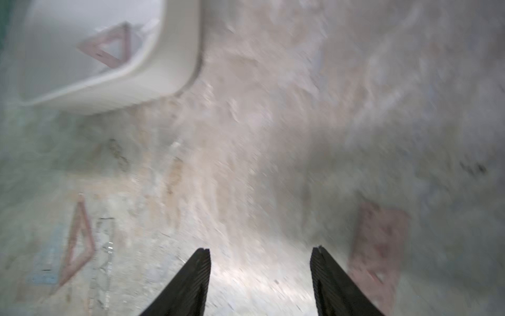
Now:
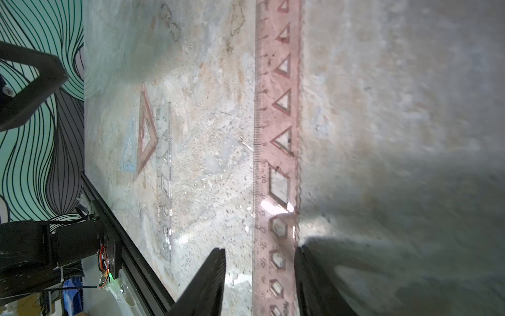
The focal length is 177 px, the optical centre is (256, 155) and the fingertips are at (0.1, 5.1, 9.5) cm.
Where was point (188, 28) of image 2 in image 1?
[136, 166]
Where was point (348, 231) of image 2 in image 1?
out of view
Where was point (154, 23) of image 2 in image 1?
[101, 149]
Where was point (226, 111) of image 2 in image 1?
[167, 234]
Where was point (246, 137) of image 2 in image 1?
[181, 254]
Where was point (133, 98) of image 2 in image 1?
[63, 204]
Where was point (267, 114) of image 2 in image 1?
[196, 241]
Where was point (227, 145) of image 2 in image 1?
[167, 259]
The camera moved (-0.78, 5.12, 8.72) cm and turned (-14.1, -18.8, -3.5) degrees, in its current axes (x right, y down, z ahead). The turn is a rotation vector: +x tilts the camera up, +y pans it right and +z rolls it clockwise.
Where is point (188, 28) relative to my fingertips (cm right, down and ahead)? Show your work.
In image 1: (136, 166)
Lens distortion: small, but non-square pixels can throw off triangulation
Estimated depth: about 14.9 cm
Right of the camera: about -5.8 cm
Down from the camera: about -10.0 cm
From the fingertips = (right, down, depth) - fingertips = (-5.8, -10.0, 14.9) - (0.1, 5.1, 9.5) = (-5.9, -15.1, 5.4) cm
Would the fingertips close on that exact spot? no
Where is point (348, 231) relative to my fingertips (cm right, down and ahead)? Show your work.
In image 1: out of view, so can't triangulate
Estimated depth: about 8.1 cm
Right of the camera: about 4.2 cm
Down from the camera: about 3.2 cm
From the fingertips = (right, down, depth) - fingertips = (4.2, 3.2, 8.1) - (0.1, 5.1, 9.5) = (4.1, -1.9, -1.4) cm
Would the fingertips close on that exact spot? no
